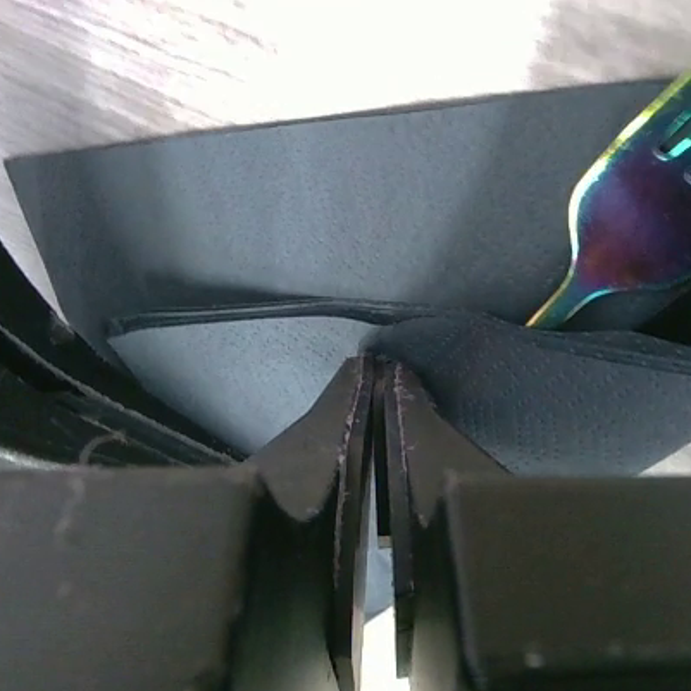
1. Work out how far the gripper fingertips are from the fork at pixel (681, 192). I need it in cm. Return JSON.
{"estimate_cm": 7.5}
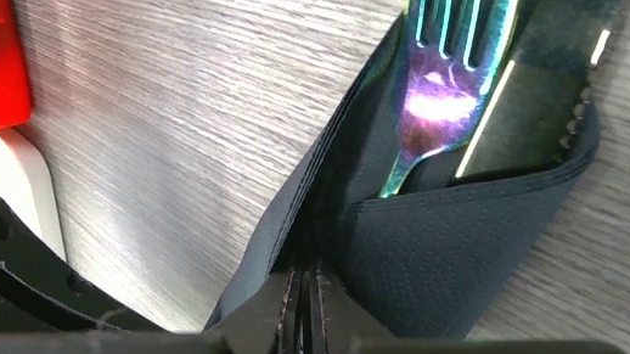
2. Work out how far the gripper fingertips are from the fork. I need it in cm. Return JSON.
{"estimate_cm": 7.1}
